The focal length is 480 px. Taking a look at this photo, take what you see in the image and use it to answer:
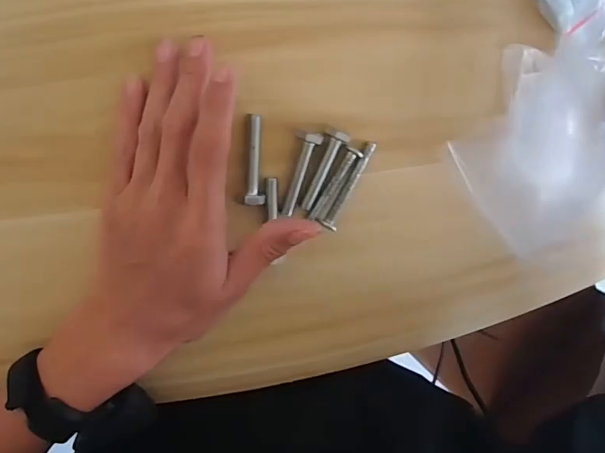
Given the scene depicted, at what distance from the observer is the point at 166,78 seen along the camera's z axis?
0.259 m

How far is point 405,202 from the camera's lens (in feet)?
1.125

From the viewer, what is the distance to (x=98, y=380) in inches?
9.88

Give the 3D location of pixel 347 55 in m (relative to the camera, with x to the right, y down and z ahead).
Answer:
(0.030, -0.109, 0.291)

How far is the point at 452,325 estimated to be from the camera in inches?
15.27

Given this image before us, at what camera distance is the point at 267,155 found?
0.983ft

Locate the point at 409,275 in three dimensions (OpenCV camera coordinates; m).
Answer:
(0.082, 0.038, 0.359)

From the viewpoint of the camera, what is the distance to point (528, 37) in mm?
328

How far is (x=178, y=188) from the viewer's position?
0.808ft

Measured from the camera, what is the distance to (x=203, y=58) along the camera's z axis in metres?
0.253

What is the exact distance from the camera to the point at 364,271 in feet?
1.144
